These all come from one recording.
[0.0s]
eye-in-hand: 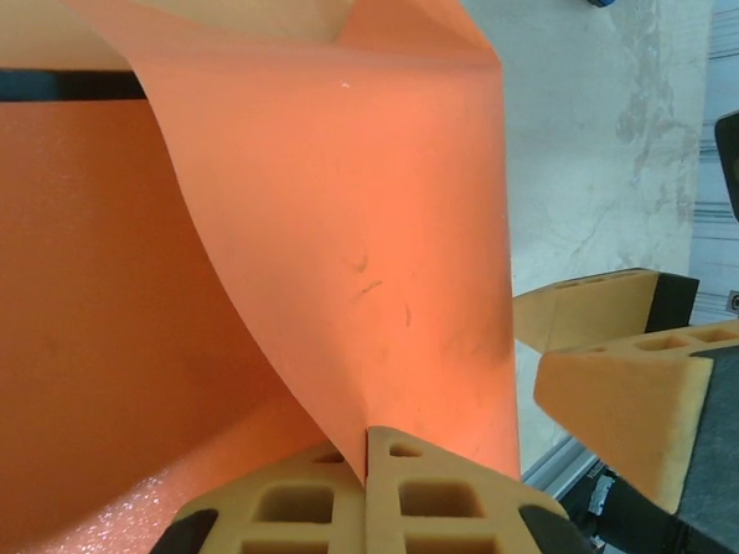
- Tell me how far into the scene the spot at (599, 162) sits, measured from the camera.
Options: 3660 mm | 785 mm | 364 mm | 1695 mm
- 364 mm
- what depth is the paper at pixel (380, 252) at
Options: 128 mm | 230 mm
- 128 mm
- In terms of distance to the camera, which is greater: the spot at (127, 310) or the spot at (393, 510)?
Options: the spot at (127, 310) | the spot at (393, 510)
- the spot at (127, 310)
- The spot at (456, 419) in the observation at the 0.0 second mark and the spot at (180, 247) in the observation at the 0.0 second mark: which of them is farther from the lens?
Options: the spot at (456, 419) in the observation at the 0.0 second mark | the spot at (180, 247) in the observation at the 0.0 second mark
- the spot at (456, 419) in the observation at the 0.0 second mark
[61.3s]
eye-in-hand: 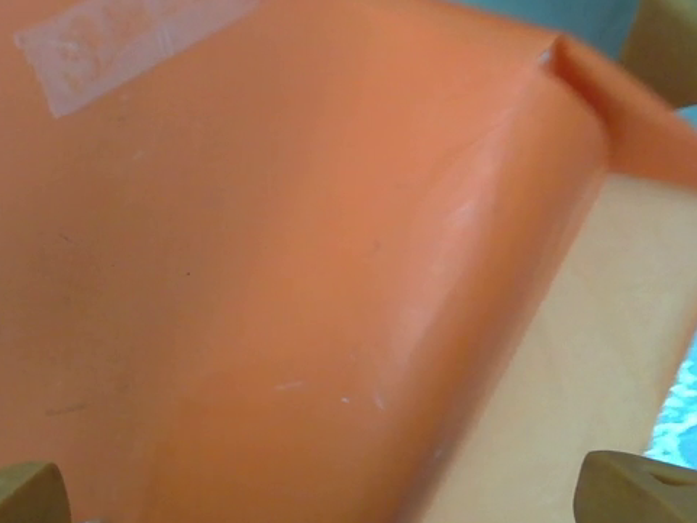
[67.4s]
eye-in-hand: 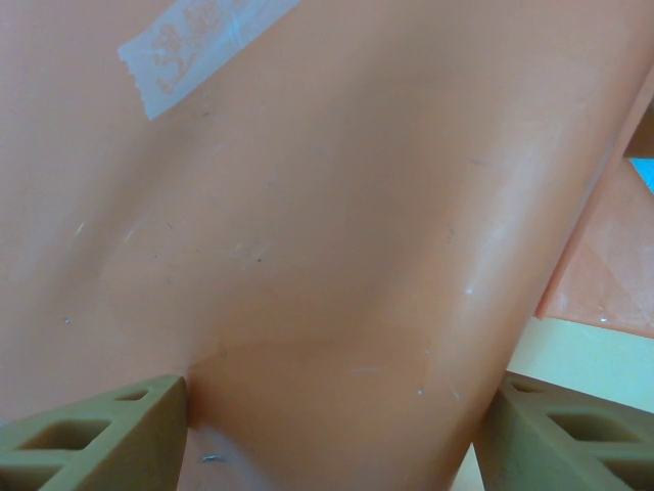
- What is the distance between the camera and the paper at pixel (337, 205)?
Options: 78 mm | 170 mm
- 78 mm
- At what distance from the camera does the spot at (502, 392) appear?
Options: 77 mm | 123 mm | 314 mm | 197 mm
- 77 mm
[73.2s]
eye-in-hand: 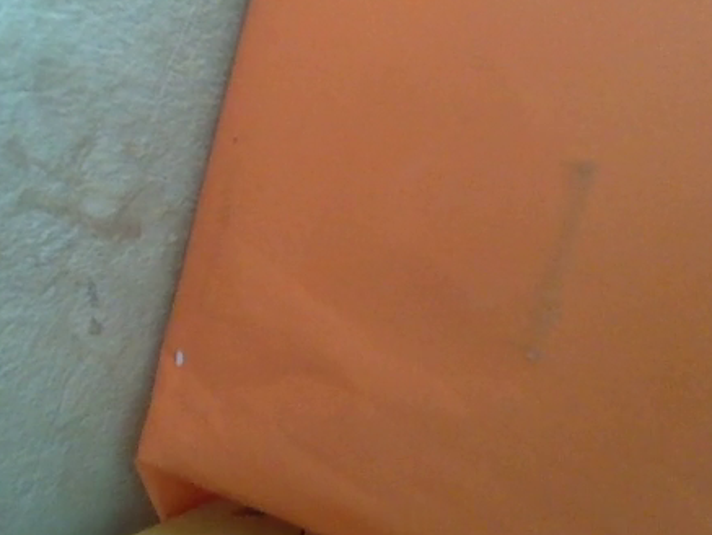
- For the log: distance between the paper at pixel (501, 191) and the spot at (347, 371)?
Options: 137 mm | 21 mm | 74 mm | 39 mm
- 21 mm
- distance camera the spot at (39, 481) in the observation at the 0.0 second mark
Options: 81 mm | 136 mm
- 81 mm
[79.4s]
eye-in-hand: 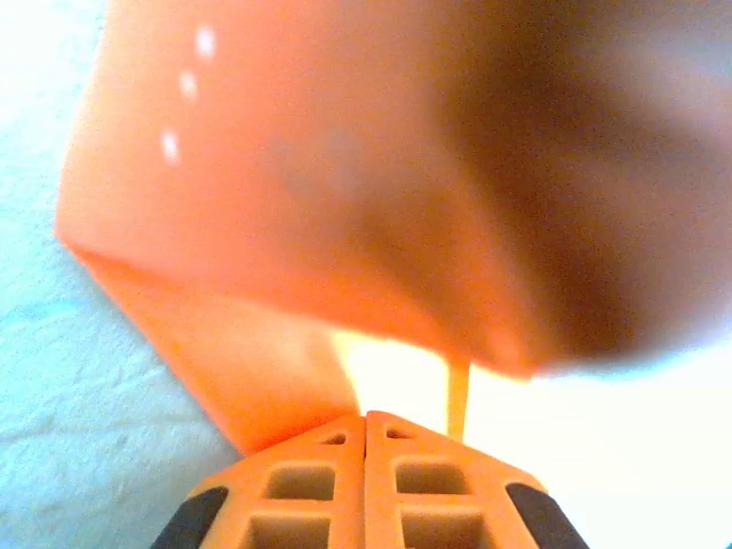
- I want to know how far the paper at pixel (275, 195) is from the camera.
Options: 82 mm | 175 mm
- 82 mm
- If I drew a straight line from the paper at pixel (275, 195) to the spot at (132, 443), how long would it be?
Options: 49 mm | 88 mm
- 49 mm
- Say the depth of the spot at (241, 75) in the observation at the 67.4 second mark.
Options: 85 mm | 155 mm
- 85 mm
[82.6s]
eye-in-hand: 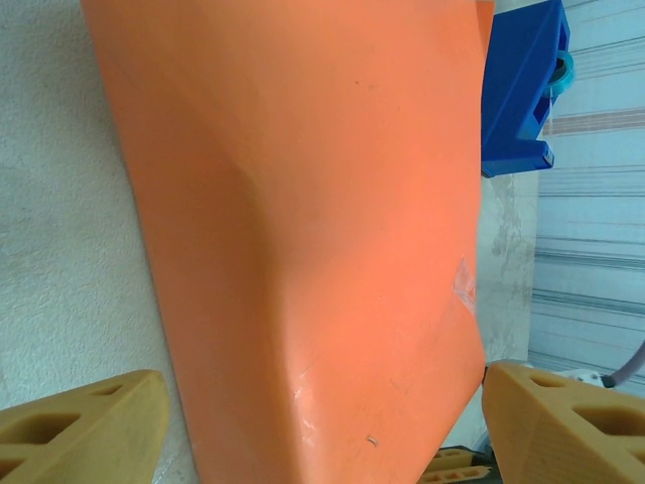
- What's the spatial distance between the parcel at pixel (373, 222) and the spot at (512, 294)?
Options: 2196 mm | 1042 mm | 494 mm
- 494 mm
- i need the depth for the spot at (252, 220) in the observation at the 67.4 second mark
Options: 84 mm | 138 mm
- 84 mm
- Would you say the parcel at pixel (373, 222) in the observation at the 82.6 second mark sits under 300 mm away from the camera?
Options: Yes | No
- Yes
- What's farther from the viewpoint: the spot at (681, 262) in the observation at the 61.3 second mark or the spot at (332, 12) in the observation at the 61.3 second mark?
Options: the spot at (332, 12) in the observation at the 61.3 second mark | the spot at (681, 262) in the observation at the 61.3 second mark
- the spot at (681, 262) in the observation at the 61.3 second mark
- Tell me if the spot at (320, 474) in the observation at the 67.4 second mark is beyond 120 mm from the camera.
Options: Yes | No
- No
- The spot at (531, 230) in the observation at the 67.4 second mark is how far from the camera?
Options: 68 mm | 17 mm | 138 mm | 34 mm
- 68 mm
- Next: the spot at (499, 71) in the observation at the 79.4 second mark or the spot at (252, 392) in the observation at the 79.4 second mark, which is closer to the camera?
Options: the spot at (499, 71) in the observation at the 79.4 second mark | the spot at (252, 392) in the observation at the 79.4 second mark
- the spot at (252, 392) in the observation at the 79.4 second mark
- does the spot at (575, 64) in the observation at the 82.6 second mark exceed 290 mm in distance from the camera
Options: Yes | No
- Yes
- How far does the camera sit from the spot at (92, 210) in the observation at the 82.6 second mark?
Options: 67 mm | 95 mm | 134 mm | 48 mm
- 134 mm
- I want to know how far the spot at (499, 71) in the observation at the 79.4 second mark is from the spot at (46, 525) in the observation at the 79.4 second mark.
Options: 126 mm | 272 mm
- 126 mm
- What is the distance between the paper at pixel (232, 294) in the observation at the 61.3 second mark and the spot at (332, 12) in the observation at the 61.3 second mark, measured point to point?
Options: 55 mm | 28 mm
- 55 mm
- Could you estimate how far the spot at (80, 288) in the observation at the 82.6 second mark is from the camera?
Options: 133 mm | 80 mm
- 133 mm
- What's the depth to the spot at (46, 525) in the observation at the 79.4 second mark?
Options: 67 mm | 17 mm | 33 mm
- 67 mm
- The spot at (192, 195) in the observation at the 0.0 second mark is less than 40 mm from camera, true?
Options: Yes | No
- No
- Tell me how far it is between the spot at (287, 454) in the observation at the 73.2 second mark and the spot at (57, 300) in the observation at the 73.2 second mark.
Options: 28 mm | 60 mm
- 28 mm
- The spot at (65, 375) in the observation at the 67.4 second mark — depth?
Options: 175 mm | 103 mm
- 103 mm
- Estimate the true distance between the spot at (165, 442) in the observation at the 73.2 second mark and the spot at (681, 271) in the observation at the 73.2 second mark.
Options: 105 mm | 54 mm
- 54 mm
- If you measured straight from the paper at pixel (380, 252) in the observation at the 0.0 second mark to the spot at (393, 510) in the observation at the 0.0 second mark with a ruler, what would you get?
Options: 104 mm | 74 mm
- 74 mm
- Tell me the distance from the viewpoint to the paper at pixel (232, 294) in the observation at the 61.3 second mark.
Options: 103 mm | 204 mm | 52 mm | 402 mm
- 103 mm
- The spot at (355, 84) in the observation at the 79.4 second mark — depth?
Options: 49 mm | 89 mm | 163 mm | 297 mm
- 89 mm
